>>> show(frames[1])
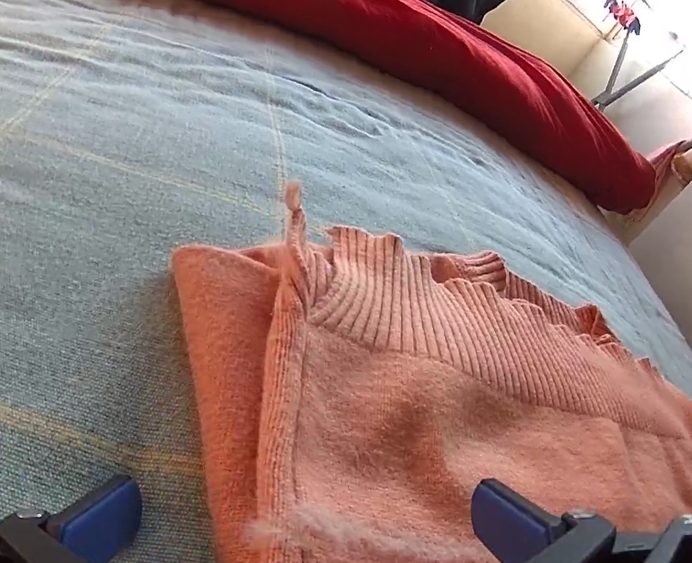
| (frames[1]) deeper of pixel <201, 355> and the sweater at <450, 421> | The sweater at <450, 421> |
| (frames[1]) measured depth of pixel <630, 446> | 262 mm |
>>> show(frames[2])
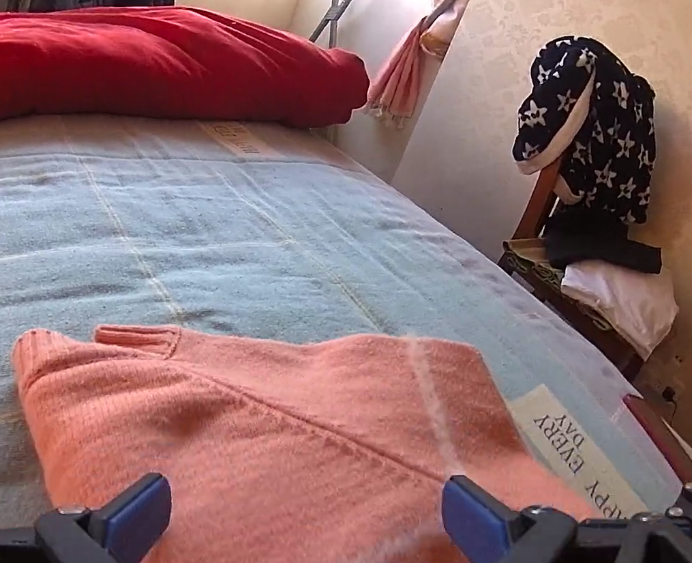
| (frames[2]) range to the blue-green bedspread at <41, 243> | 324 mm |
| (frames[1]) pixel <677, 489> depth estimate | 269 mm |
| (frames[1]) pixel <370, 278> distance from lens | 234 mm |
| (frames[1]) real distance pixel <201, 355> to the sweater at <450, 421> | 96 mm |
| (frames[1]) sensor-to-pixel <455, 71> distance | 685 mm |
